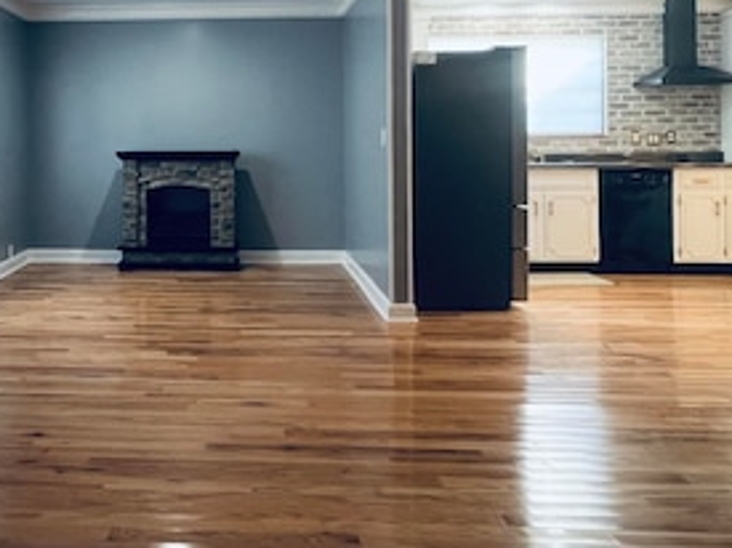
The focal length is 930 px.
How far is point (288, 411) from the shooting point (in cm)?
406

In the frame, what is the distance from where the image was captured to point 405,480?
129 inches

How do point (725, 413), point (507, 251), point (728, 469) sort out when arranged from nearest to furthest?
point (728, 469)
point (725, 413)
point (507, 251)

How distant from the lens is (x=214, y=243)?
28.0 ft

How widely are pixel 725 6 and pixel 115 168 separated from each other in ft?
18.9

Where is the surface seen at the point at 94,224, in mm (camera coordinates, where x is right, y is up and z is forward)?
(-2635, 475, 8700)

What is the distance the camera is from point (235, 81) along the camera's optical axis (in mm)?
8710

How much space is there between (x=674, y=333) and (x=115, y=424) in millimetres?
3684

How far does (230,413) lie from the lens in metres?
3.97

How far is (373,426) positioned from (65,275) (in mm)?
4867

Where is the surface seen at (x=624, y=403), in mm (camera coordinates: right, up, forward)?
(1102, -563, 4416)

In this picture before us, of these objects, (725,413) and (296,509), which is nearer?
(296,509)

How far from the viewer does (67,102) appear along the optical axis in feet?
28.1

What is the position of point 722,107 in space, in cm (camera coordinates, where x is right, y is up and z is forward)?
(315, 153, 913)

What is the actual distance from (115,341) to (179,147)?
3810 millimetres

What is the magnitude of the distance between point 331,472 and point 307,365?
1635mm

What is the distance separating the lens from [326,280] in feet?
26.4

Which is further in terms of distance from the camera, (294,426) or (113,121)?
(113,121)

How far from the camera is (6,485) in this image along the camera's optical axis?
9.79 ft

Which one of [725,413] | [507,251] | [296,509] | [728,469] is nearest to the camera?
[296,509]

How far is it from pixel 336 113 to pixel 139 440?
574cm

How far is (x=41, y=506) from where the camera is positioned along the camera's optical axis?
283cm

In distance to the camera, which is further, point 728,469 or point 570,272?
point 570,272
